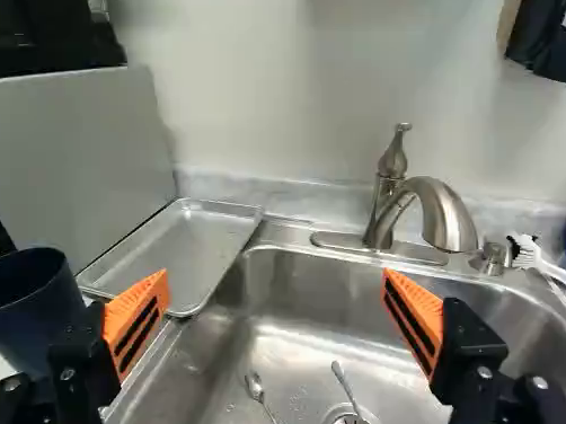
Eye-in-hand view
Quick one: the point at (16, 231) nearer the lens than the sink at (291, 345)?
yes
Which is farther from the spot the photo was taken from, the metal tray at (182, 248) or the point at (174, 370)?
metal tray at (182, 248)
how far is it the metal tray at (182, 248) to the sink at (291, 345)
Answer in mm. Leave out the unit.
313
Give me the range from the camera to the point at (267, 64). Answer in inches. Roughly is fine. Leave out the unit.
21
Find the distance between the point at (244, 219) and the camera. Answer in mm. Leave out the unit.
634
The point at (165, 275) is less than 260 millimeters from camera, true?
yes
